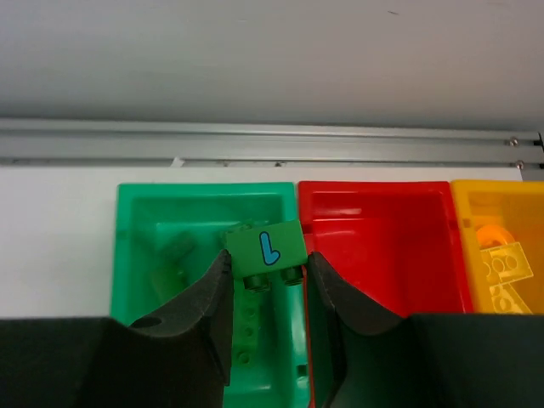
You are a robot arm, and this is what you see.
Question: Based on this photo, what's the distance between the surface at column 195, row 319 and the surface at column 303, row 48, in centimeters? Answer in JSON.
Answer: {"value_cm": 24.9}

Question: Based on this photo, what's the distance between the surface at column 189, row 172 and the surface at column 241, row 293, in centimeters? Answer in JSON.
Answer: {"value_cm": 12.3}

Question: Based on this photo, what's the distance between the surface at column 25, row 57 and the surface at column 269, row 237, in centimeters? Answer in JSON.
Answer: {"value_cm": 25.4}

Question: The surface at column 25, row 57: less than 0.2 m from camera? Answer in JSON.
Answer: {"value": false}

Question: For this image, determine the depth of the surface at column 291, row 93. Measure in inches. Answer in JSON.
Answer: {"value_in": 12.8}

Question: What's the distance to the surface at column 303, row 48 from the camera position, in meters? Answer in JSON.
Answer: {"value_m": 0.268}

